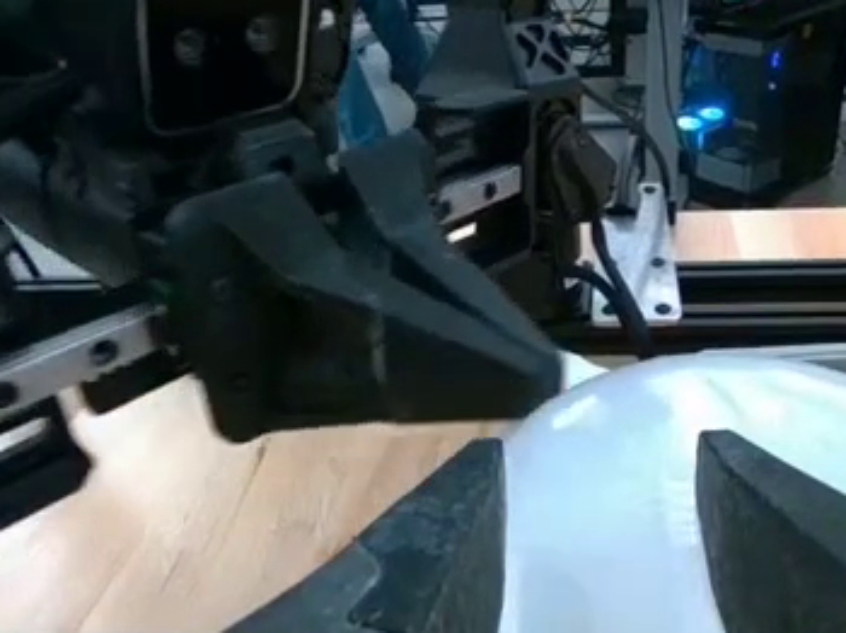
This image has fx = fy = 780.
**Question:** Gripper pointing at the dome at pixel (x=610, y=532) with under 0.03 m of offset from its axis?
**Answer:** yes

**Question:** how far forward must the claw go to be level with the dome at pixel (x=610, y=532)
In m, please.
**Answer:** 0.012 m

